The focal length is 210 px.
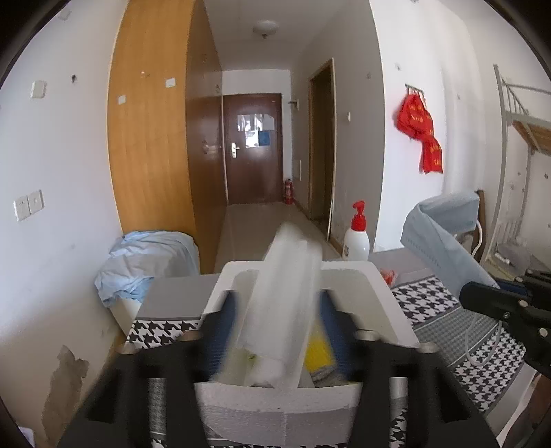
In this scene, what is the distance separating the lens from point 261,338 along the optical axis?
0.322 feet

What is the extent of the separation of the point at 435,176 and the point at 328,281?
175.6cm

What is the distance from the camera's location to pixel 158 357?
5.9cm

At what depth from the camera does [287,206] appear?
3.653 meters

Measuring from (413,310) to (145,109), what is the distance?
157.6cm

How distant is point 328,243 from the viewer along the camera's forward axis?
90.94 inches

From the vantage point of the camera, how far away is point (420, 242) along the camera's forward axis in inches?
4.72

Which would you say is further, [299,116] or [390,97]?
[299,116]

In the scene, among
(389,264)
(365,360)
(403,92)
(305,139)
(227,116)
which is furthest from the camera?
(227,116)

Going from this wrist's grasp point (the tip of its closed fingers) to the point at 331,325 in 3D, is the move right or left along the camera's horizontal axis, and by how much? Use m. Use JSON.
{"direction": "right", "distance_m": 0.024}

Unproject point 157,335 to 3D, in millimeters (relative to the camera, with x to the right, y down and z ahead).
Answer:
(-223, 178, 322)

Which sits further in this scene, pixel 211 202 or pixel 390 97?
pixel 211 202

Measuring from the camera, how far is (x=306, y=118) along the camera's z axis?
2583 millimetres

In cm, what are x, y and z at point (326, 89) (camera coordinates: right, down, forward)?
(61.7, -189.5, 212.6)

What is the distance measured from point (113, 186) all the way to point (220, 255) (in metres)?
1.290

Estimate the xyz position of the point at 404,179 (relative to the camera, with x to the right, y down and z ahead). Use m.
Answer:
(0.934, -0.440, 1.308)

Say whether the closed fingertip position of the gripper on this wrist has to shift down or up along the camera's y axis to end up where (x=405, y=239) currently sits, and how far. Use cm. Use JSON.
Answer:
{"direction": "up", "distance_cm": 3.5}

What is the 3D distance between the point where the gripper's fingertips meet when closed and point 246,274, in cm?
11.0

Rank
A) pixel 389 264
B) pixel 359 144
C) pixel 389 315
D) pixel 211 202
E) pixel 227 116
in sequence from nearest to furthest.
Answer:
pixel 389 315 → pixel 389 264 → pixel 359 144 → pixel 211 202 → pixel 227 116

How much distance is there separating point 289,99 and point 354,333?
13.192 ft

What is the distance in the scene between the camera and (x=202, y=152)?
1.596 meters

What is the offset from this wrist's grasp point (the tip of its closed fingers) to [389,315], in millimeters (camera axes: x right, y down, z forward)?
(98, 31, 28)

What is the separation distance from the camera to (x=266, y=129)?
3.370 metres

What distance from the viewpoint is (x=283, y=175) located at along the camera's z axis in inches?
148.60

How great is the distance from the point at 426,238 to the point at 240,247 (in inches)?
88.46

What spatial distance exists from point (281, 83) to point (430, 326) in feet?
13.208

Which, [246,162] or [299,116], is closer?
[299,116]
